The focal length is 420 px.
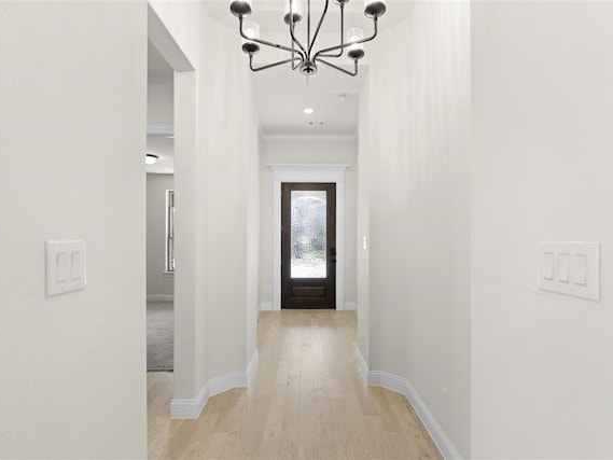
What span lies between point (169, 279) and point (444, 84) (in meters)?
6.79

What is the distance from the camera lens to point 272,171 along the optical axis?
21.5 ft

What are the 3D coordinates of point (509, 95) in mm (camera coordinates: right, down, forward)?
(557, -370, 1142)

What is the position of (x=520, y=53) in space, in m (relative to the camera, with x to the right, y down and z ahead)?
(0.56, -0.46, 1.08)

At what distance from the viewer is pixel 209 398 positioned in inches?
118

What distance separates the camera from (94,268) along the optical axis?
1.19m

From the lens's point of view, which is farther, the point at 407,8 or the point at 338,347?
the point at 338,347

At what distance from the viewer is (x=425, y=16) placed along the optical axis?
2.65 meters

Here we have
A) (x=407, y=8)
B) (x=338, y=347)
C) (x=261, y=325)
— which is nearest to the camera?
(x=407, y=8)

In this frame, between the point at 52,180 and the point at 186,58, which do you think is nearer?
the point at 52,180

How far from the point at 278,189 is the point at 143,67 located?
5.03 m

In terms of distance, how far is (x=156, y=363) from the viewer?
3.87m

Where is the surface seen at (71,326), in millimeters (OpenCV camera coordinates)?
(-599, 248, 1073)

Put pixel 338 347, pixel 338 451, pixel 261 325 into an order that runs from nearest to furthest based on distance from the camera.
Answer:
pixel 338 451, pixel 338 347, pixel 261 325

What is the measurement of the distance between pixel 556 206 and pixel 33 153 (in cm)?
118

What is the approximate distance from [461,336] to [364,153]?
191cm

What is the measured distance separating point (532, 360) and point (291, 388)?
243cm

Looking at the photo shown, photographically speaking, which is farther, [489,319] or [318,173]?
[318,173]

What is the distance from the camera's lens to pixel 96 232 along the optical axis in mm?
1198

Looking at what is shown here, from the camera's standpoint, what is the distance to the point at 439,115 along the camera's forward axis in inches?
93.4

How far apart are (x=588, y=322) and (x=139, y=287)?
1352 millimetres

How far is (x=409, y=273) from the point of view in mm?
2894

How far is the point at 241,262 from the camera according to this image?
3231mm
